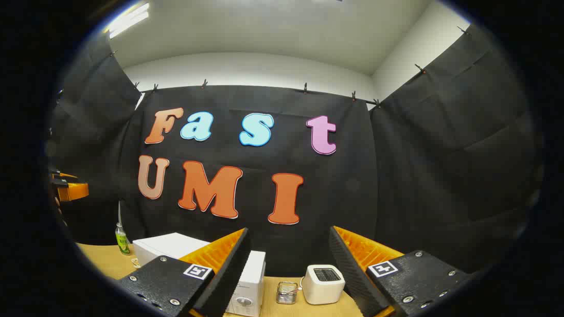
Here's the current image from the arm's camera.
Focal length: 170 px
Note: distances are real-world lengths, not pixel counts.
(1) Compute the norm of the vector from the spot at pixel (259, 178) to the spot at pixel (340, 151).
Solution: 483 mm
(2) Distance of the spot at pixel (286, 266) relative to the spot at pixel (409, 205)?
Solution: 719 mm
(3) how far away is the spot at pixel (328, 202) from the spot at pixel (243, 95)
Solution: 890 mm
